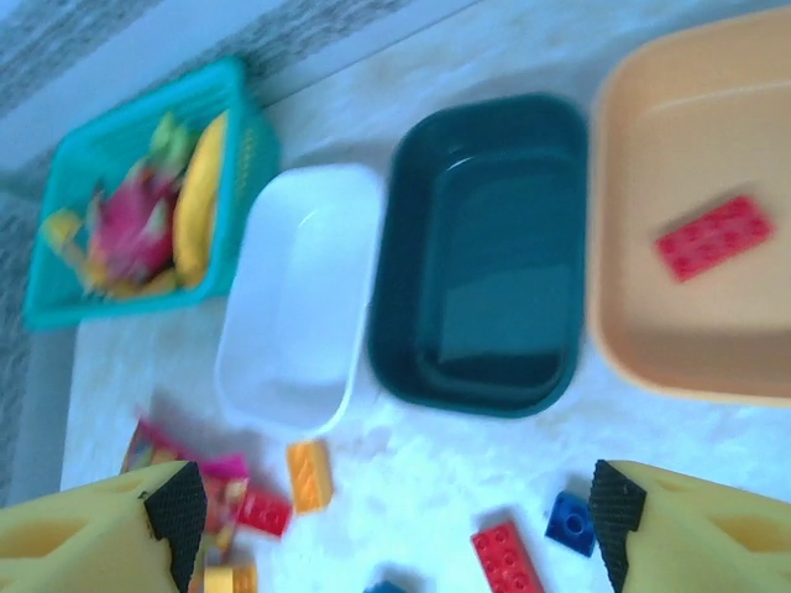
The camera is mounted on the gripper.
Turning the image 90 degrees clockwise, in which half would the orange container at <693, 124> land, top or bottom?
bottom
If a person looks straight into the lens, is the blue lego at <570, 528> on their left side relative to the yellow brick at <305, 457>?
yes
If the yellow brick at <305, 457> should be pushed toward the blue lego at <570, 528>, do the fingers go on its left or right side in the camera image?
left
Which image half, right or left, should the arm drop a lid in so it is on the other side from the orange container at <693, 124>?
left
